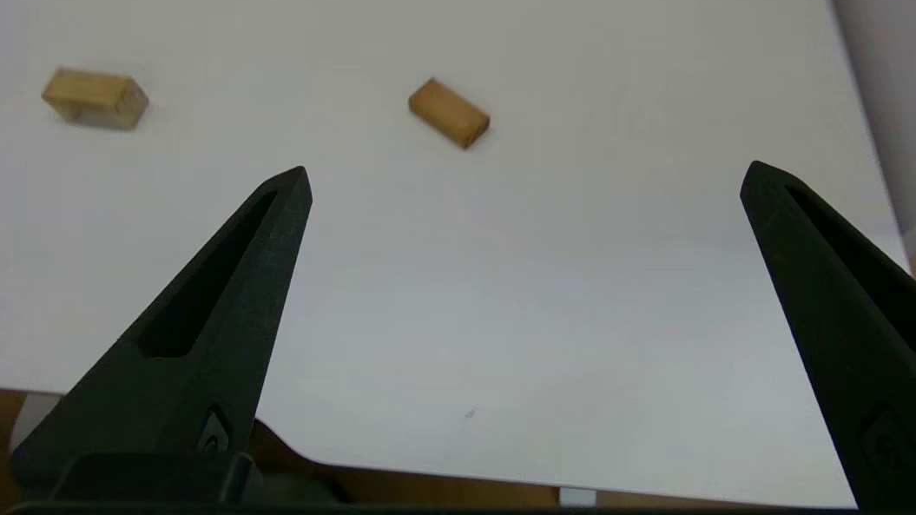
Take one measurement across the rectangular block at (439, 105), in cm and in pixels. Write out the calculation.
Real size ≈ 6.2 cm
Edge pixels: (417, 89), (480, 135)
Apparent size = √((480 - 417)² + (135 - 89)²) = 78 px
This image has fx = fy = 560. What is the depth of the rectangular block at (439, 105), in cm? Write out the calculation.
Depth = focal length · real size / apparent size = 560 · 6.2 / 78 = 44.5 cm
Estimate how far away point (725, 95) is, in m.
0.460
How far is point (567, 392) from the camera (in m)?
0.343
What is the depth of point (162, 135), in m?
0.431
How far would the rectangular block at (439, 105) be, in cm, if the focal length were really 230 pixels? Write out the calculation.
Depth = focal length · real size / apparent size = 230 · 6.2 / 78 = 18.3 cm
